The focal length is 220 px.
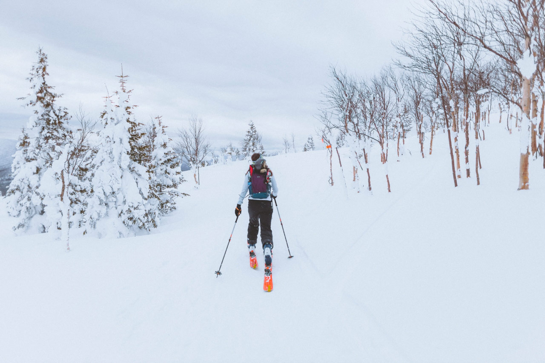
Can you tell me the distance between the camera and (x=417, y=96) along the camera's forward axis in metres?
18.5

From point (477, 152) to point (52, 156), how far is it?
66.3ft

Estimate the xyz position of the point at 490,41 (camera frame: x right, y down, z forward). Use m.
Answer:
(5.78, -3.72, 5.92)

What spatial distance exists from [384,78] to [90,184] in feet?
60.6

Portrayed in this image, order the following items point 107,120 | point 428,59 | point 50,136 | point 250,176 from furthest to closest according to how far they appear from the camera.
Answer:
1. point 50,136
2. point 107,120
3. point 428,59
4. point 250,176

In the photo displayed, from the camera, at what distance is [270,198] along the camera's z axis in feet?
17.3

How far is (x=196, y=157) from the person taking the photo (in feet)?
101

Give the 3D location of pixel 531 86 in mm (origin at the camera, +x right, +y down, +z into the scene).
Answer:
(7396, -2723, 6379)

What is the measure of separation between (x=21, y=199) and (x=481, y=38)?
73.6ft

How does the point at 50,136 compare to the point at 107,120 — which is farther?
the point at 50,136

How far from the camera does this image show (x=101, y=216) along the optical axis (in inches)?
404

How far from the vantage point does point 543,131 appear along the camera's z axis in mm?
9070

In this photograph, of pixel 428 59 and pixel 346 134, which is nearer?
pixel 428 59

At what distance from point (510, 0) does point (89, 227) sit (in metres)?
15.9

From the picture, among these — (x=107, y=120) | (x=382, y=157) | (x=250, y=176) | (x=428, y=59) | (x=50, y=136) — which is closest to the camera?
(x=250, y=176)

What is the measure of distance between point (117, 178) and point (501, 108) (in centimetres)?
4672

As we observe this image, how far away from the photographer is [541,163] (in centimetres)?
752

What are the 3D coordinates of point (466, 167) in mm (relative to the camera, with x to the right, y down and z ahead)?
(7126, -532, 8211)

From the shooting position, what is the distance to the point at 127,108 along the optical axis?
1120 cm

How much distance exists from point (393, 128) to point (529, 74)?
79.6 ft

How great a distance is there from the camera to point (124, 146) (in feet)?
35.2

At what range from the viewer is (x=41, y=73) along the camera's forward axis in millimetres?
12172

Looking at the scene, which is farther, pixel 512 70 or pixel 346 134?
pixel 346 134
